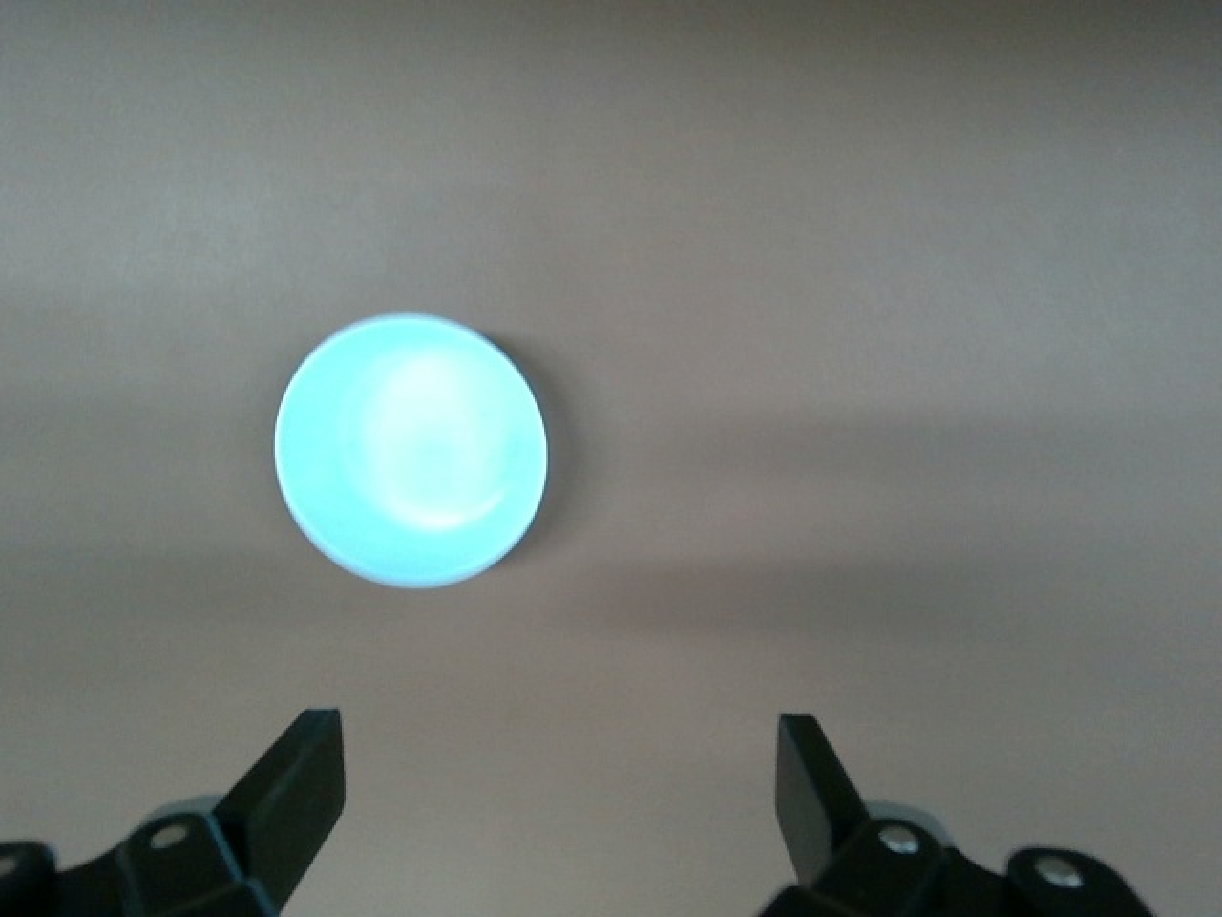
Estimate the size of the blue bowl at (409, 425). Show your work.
Real size ≈ 12.3 cm
Opposite edges: (411, 314), (411, 587)
Apparent size = 587 - 314 = 273 px
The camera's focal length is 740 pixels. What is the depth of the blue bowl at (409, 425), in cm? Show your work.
Distance = focal length · real size / apparent size = 740 · 12.3 / 273 = 33.3 cm
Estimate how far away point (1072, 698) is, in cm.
39.8
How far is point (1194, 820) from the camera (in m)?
0.41
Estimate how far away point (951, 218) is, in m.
0.36
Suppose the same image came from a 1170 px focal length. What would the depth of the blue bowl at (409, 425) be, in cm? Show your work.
Distance = focal length · real size / apparent size = 1170 · 12.3 / 273 = 52.7 cm
